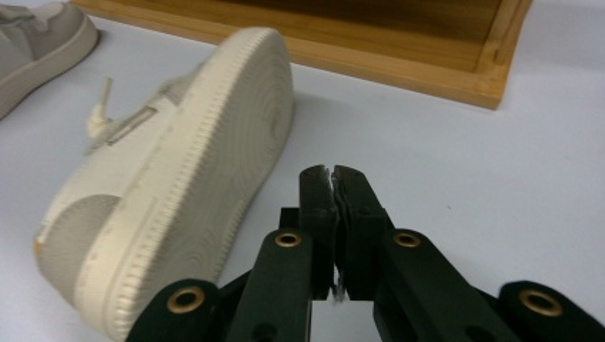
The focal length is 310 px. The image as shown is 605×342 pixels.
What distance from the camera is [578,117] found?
185mm

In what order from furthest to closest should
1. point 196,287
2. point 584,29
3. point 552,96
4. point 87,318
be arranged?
point 584,29 → point 552,96 → point 87,318 → point 196,287

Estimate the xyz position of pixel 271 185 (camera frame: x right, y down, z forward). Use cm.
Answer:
(-1.8, 0.9, 18.2)

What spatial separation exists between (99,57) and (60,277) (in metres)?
0.26

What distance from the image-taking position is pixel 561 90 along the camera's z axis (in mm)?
200

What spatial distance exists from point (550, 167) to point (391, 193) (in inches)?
3.43

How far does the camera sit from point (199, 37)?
0.29m

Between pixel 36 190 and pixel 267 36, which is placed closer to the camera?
pixel 267 36

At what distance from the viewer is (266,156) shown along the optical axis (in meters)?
0.17

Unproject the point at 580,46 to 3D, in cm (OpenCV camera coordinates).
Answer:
(20.1, -9.0, 22.3)

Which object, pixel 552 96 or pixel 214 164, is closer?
pixel 214 164

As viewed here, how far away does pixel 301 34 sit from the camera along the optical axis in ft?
0.88

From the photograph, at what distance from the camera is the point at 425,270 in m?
0.06

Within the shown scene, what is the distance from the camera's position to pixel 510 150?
0.580 ft

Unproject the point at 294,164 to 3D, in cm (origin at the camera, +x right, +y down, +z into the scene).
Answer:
(-0.4, -0.4, 18.9)

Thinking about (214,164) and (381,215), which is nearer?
(381,215)

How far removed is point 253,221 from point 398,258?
114 mm

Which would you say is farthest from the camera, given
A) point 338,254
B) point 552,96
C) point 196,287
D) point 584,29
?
point 584,29

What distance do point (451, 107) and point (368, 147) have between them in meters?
0.06

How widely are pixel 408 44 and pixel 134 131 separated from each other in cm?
20.8

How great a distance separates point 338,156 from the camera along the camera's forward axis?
19.0 cm

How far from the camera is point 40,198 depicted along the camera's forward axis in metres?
0.20

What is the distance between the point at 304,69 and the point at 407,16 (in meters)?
0.11
